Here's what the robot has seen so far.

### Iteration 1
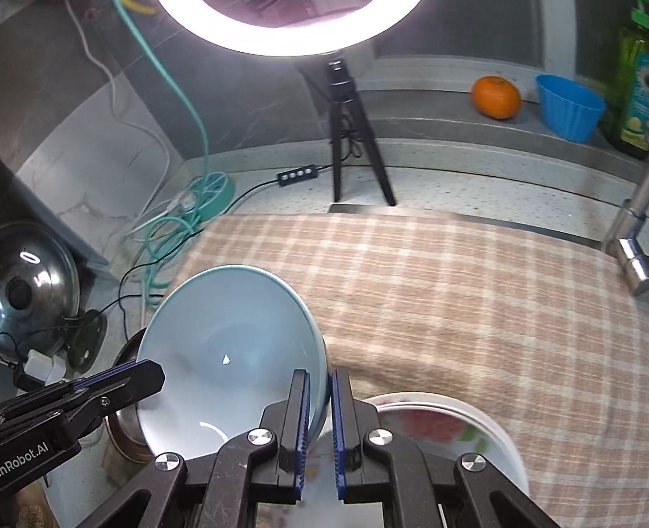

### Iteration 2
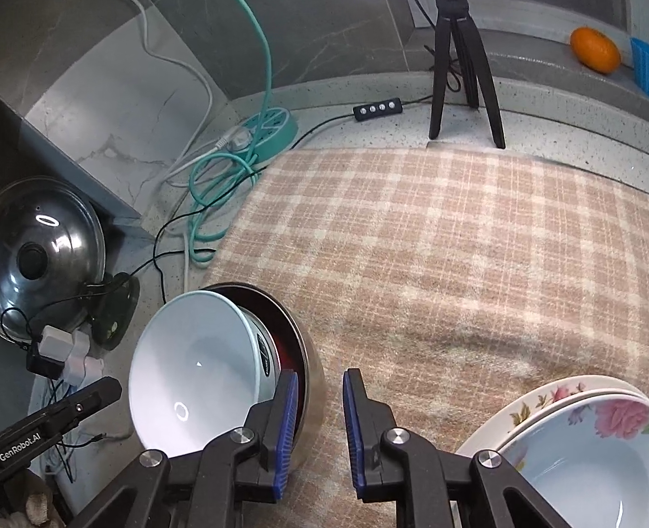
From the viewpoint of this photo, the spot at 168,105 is 417 millimetres away.
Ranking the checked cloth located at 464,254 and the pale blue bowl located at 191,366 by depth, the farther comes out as the checked cloth.
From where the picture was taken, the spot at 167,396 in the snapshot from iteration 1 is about 139 millimetres away.
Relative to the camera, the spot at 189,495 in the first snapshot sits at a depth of 55 millimetres.
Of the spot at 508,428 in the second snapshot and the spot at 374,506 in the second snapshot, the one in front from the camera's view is the spot at 508,428 in the second snapshot.
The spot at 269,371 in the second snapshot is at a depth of 144 millimetres.
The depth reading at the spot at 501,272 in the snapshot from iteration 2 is 201 millimetres.
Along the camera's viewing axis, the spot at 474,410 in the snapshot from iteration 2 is 164 millimetres out.
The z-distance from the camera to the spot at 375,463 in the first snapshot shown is 67 millimetres.
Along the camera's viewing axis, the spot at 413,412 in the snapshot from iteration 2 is 178 millimetres out.
